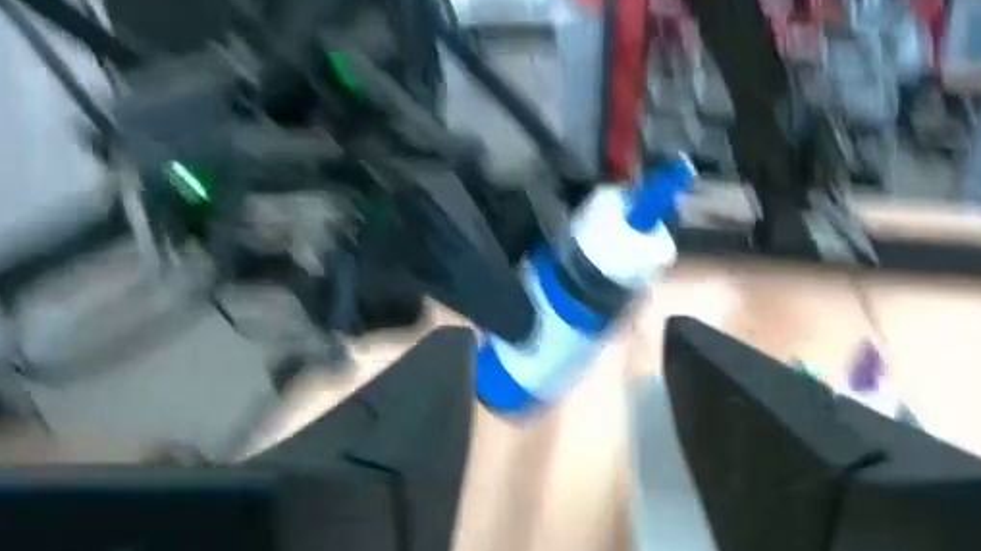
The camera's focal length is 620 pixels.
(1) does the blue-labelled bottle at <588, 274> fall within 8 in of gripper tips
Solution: yes
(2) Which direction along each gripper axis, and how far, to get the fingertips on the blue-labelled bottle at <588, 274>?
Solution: right: 0.5 in, down: 1.0 in, forward: 3.3 in
